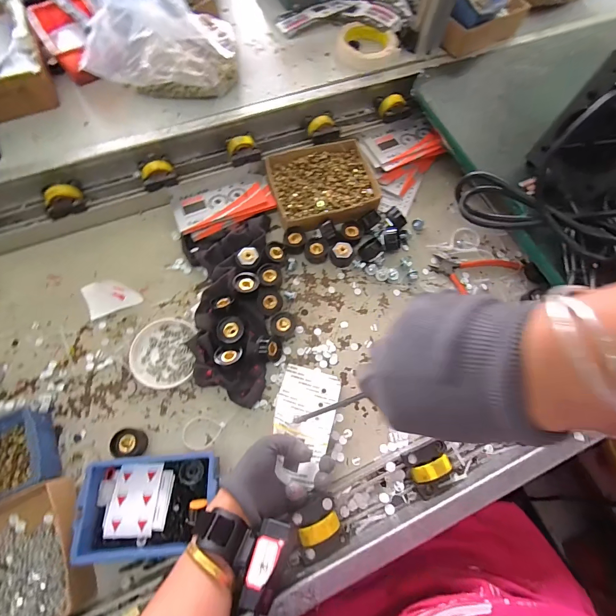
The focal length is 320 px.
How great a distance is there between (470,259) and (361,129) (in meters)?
0.31

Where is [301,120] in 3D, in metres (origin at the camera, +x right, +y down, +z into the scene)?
(-0.011, -0.334, 0.578)

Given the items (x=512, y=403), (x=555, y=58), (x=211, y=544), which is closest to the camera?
(x=512, y=403)

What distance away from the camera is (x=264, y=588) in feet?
0.95

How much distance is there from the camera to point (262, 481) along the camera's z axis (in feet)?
1.14

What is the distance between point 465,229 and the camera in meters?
0.57

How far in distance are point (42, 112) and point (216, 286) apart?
41.4 cm

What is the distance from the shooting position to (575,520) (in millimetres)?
860

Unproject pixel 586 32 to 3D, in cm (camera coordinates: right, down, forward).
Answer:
(55.0, -54.2, 64.0)

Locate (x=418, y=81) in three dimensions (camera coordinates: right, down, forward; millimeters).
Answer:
(197, -404, 580)

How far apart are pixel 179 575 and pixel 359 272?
0.43m

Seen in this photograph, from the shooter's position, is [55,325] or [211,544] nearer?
[211,544]

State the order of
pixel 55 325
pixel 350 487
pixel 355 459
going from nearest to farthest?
pixel 350 487 → pixel 355 459 → pixel 55 325

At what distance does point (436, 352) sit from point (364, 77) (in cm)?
60.3

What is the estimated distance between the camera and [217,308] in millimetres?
473

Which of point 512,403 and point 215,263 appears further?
point 215,263

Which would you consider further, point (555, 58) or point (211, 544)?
point (555, 58)

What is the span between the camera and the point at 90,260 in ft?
1.68

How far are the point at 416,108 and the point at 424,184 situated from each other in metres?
0.14

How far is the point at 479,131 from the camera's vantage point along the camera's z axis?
20.46 inches

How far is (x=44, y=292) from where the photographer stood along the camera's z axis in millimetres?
491

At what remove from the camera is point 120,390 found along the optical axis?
17.84 inches

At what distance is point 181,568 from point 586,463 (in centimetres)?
85.2
